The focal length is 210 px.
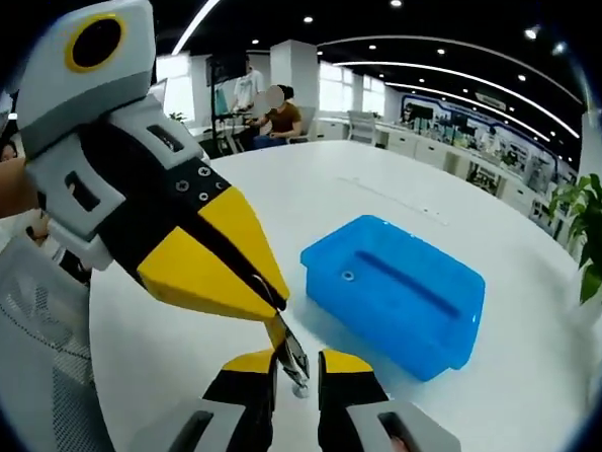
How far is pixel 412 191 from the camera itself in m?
0.502

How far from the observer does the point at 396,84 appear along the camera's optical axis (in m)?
4.698

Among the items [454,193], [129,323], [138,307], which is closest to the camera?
[129,323]

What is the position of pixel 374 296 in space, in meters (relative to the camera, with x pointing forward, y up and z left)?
(0.212, -0.075, -0.080)

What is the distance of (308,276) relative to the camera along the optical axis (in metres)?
0.196

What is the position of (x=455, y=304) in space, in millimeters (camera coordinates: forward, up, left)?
(184, -84, -177)

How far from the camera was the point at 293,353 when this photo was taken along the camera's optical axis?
0.084m

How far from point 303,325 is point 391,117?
21.044ft

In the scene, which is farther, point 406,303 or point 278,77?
point 278,77

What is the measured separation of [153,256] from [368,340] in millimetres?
179

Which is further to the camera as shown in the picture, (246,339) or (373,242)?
(373,242)

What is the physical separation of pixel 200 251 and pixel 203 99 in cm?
454.9

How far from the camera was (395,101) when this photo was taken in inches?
194.89

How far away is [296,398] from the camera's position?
0.123 m

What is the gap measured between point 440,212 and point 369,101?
5.932 metres

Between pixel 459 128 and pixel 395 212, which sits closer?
pixel 395 212

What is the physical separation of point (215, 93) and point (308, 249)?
1.984 meters

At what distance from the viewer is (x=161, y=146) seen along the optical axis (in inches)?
2.84

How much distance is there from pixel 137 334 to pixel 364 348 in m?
0.225

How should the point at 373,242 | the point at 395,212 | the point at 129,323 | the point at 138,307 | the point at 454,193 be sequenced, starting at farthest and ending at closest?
the point at 454,193 → the point at 395,212 → the point at 373,242 → the point at 138,307 → the point at 129,323

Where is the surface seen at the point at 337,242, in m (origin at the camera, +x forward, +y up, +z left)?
(0.224, -0.018, -0.039)

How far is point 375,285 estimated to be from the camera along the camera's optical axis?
0.740 ft

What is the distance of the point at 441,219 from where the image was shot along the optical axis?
1.253 ft
